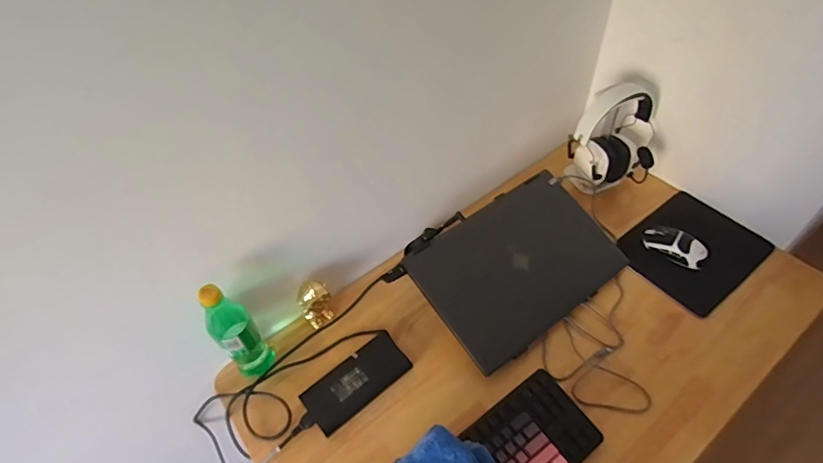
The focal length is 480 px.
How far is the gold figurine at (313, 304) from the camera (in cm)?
87.8
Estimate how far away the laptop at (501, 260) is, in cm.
90.5
